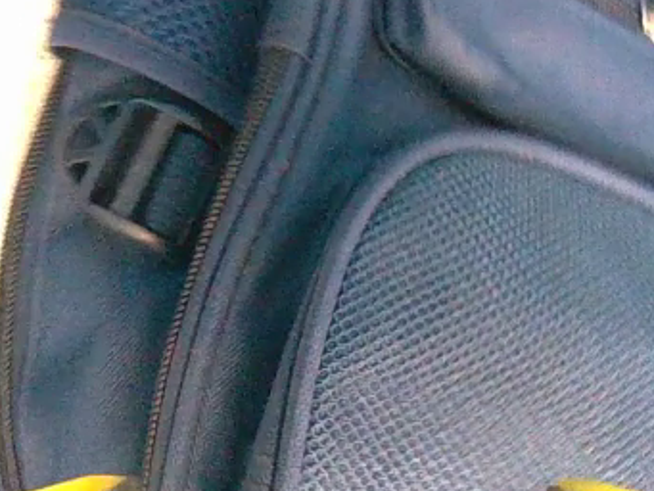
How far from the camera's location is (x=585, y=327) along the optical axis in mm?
186

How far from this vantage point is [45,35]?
19.6cm

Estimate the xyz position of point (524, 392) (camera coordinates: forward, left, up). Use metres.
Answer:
(0.177, -0.047, -0.035)

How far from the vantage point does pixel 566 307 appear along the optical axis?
184 millimetres

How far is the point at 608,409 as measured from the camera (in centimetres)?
18.8

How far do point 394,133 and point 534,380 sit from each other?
0.231ft

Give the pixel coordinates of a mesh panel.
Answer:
[539, 359]

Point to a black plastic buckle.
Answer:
[127,177]

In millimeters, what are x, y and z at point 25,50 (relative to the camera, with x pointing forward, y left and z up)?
(194, 79, 51)

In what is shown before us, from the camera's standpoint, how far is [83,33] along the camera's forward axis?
7.30 inches

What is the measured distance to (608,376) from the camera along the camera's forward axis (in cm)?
18.8

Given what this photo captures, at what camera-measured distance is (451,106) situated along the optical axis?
0.661 feet

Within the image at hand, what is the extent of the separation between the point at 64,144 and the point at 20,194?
1.8cm

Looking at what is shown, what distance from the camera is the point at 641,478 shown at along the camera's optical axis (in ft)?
0.630
